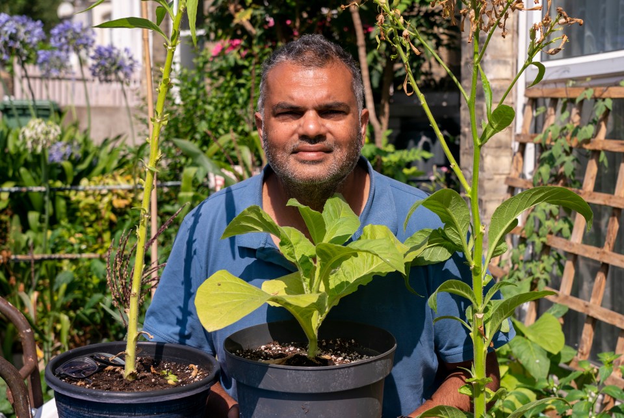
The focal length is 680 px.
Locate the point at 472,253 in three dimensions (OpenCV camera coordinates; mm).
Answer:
(315, 87, 1344)

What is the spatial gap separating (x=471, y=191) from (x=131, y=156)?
178 inches

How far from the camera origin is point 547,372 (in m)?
2.52

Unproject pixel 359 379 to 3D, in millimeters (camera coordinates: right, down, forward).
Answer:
(78, 284, 1136)

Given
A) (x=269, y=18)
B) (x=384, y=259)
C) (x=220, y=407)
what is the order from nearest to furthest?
(x=384, y=259), (x=220, y=407), (x=269, y=18)

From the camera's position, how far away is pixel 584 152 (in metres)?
3.08

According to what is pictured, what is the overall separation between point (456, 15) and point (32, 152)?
2977mm

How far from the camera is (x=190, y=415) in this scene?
1220 mm

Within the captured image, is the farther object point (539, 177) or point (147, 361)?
point (539, 177)

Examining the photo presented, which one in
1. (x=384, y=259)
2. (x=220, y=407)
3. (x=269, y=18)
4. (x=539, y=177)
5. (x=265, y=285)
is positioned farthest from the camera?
(x=269, y=18)

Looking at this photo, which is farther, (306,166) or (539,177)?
(539,177)

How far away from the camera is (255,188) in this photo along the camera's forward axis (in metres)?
1.90

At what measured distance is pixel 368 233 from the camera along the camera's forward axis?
1.33 meters

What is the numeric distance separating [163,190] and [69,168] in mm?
738

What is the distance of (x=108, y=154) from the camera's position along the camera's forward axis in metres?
5.20

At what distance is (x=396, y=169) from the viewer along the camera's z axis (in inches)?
163

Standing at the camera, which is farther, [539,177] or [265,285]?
[539,177]

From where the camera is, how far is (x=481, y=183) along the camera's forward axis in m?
3.49

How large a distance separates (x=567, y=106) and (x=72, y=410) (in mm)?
2668

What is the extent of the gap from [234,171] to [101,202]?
44.0 inches

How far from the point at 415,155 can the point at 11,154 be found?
2.77 metres

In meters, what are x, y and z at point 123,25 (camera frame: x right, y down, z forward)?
(-0.32, -0.31, 1.16)

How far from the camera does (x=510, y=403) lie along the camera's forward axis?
221cm
